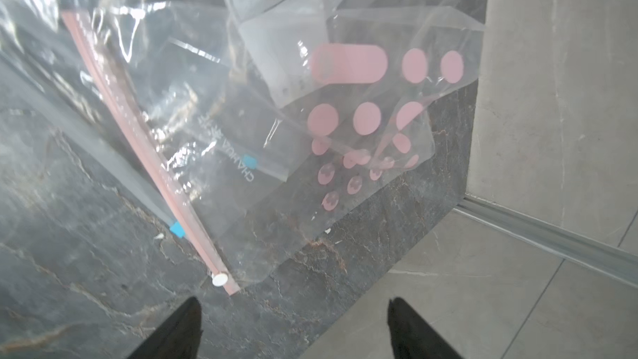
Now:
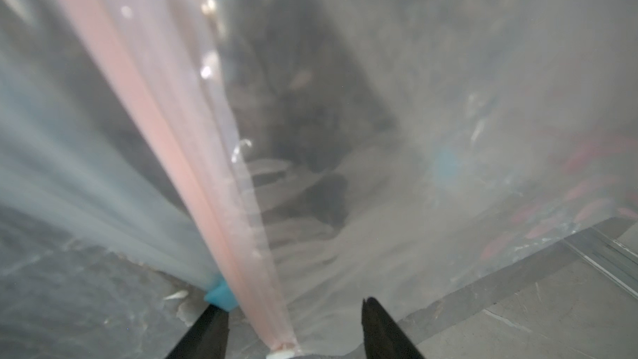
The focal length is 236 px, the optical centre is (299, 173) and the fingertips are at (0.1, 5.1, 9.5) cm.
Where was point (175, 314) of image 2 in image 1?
[160, 249]
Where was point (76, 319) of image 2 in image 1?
[120, 248]
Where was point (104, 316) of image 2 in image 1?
[131, 247]
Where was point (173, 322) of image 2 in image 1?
[159, 255]
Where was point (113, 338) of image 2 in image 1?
[134, 264]
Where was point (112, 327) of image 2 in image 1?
[134, 255]
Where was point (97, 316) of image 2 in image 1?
[128, 247]
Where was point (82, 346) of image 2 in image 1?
[121, 267]
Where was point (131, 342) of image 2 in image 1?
[141, 268]
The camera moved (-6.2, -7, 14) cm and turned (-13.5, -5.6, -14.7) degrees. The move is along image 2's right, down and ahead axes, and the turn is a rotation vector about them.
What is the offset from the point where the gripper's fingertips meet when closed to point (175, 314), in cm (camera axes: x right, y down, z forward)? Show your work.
In image 1: (160, 249)
Lens distortion: small
With the camera's turn undone = (160, 249) rotated by (13.5, 5.6, 14.7) degrees = (186, 158)
Disparity in y = 158 − 314 = -156 px
Pixels from centre = 158 − 173 = -15 px
Depth = (focal length × move down − pixels from centre × move ahead) / disparity = (236 × (-7) − (-15) × 14) / (-156) = (-1652 − (-210)) / (-156) = -1442 / (-156) = 9.2 cm
Right of the camera ≈ -4.8 cm
Down from the camera ≈ 5.2 cm
From the fingertips = (right, down, depth) − fingertips = (-4.8, 5.2, 9.2) − (0.1, 5.1, 9.5) = (-4.9, 0.1, -0.3) cm
If I closed now, would that point be between the fingertips? maybe
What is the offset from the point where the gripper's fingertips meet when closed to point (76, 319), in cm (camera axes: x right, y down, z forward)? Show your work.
In image 1: (120, 248)
Lens distortion: small
With the camera's turn undone = (120, 248) rotated by (13.5, 5.6, 14.7) degrees = (152, 147)
Disparity in y = 147 − 319 = -172 px
Pixels from centre = 147 − 173 = -26 px
Depth = (focal length × move down − pixels from centre × move ahead) / disparity = (236 × (-7) − (-26) × 14) / (-172) = (-1652 − (-364)) / (-172) = -1288 / (-172) = 7.5 cm
Right of the camera ≈ -7.1 cm
Down from the camera ≈ 4.4 cm
From the fingertips = (right, down, depth) − fingertips = (-7.1, 4.4, 7.5) − (0.1, 5.1, 9.5) = (-7.2, -0.7, -2.0) cm
If I closed now, would that point be between the fingertips? no
